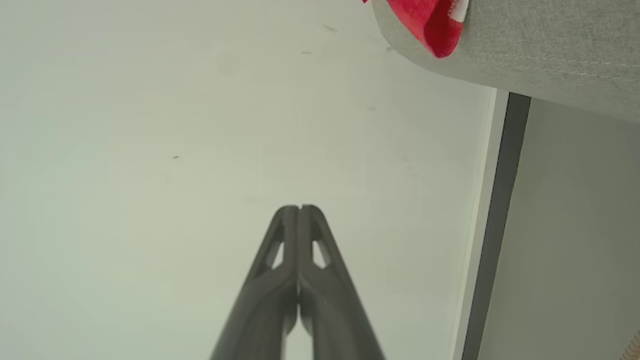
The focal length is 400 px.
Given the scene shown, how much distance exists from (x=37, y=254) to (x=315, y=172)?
0.485m

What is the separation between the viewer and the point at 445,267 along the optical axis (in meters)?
0.757

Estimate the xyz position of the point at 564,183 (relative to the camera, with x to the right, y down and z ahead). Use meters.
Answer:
(0.371, 0.006, 0.600)

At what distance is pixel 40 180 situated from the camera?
598 mm

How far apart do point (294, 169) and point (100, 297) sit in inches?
16.59

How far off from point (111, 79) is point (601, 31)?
580 mm

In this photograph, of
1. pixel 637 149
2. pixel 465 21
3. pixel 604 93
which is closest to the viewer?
pixel 604 93

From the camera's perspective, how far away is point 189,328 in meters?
0.740

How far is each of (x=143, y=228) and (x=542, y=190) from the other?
66.2 centimetres

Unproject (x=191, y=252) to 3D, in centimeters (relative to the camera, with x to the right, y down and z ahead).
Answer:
(-22.4, 12.7, 68.1)

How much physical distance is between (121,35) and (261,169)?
271 millimetres

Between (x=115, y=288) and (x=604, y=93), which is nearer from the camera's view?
(x=604, y=93)

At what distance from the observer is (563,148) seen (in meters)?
0.589

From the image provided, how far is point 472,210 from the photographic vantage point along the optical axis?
0.714 meters

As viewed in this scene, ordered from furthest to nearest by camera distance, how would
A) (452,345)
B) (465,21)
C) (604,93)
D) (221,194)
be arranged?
1. (452,345)
2. (221,194)
3. (465,21)
4. (604,93)

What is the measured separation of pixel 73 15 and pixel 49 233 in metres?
0.343

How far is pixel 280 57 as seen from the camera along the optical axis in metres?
0.582

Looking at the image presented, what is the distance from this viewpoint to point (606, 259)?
52.9 centimetres

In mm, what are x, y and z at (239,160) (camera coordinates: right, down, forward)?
(-128, -31, 631)

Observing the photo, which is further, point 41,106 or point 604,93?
point 41,106

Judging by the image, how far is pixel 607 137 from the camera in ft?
1.688

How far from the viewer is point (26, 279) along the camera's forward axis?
649 mm

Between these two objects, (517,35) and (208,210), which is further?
(208,210)
